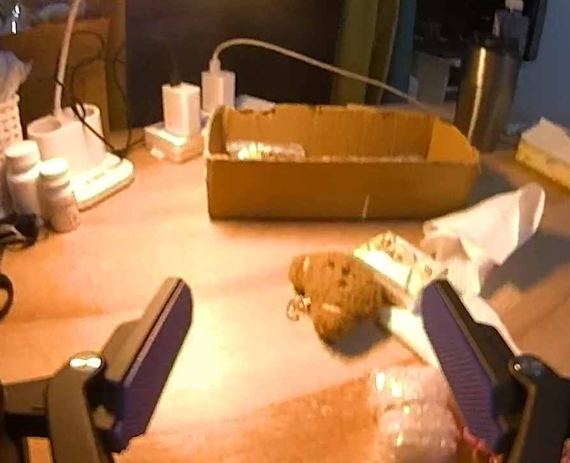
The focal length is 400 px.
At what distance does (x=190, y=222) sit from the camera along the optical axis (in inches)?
14.21

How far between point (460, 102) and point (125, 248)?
47.4 centimetres

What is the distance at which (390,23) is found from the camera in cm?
99.8

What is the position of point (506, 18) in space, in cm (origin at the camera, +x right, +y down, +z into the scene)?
(37.6, -35.2, 51.4)

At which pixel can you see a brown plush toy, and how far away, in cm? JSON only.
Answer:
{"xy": [339, 295], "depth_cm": 25.8}

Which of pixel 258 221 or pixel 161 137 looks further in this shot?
pixel 161 137

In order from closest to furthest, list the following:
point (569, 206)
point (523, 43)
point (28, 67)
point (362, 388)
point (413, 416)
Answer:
point (413, 416), point (362, 388), point (28, 67), point (569, 206), point (523, 43)

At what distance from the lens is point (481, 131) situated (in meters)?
0.497

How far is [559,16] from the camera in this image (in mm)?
1462

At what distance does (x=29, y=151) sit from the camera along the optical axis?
0.297 m

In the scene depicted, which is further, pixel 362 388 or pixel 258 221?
pixel 258 221

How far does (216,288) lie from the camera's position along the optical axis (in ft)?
0.967

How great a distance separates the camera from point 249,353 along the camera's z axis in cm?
25.0

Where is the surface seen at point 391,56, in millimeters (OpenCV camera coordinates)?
(330, -539, 1100)

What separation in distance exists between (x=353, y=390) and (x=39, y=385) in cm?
19.5

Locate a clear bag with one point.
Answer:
(413, 439)

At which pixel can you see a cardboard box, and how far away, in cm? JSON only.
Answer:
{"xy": [339, 183], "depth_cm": 34.0}

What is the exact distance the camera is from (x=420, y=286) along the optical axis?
270mm

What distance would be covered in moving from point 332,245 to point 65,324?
0.230 m

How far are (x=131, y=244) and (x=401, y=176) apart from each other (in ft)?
0.809
